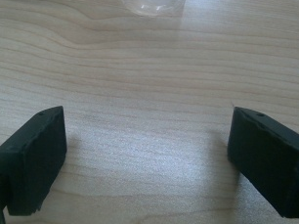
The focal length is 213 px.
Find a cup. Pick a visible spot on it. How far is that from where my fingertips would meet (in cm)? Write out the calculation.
Where the fingertips would meet: at (145, 118), depth ≈ 11.2 cm
Cup: at (154, 0), depth ≈ 15.7 cm
Ahead = object depth − fingertip depth = 15.7 − 11.2 = 4.5 cm
Right of the fingertips ≈ 1.1 cm
Down from the fingertips ≈ -8.5 cm
Total distance = √(ahead² + right² + down²) = √(4.5² + 1.1² + (-8.5)²) = 9.7 cm
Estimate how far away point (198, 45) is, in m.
0.14
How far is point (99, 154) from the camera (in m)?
0.10
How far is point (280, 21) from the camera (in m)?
0.15
